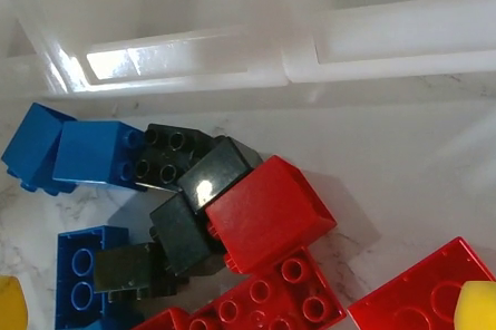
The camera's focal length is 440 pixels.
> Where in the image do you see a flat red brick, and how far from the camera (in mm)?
(x=265, y=313), 173 millimetres
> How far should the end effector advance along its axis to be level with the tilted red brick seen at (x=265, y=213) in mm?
74 millimetres
